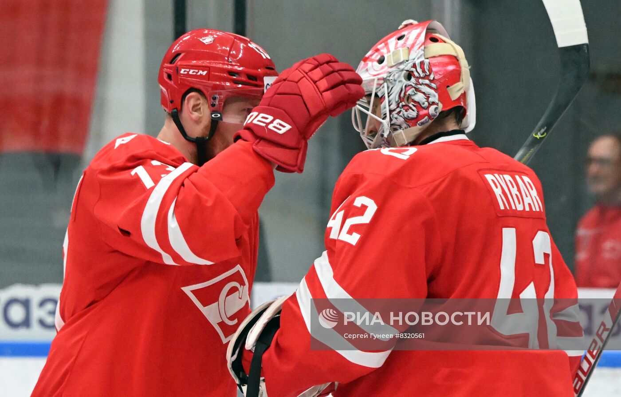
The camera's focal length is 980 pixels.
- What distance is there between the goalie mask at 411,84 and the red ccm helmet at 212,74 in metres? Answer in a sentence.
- In the real scene, the goalie mask at 411,84 and the red ccm helmet at 212,74 are separated by 0.5 m, point to point.
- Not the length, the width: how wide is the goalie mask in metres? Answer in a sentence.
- The width across the goalie mask works out to 0.3 m.
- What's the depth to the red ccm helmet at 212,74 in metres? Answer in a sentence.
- The camera is separated from the red ccm helmet at 212,74 by 2.4 m.
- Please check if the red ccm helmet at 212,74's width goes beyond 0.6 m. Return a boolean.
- false
